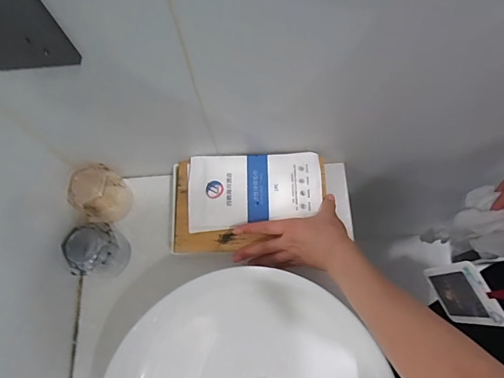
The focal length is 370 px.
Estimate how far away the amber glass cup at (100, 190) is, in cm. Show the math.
Edges: (67, 194), (133, 194)
Physical span: about 10.7 cm
Apparent span = 133 - 67 = 66 px
Depth = focal length * physical span / apparent span = 370 * 10.7 / 66 = 60.0 cm
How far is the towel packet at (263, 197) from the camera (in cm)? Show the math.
Edges: (187, 194), (322, 189)
Physical span: about 20.7 cm
Apparent span = sqrt((322 - 187)^2 + (194 - 189)^2) = 135 px
Depth = focal length * physical span / apparent span = 370 * 20.7 / 135 = 56.7 cm
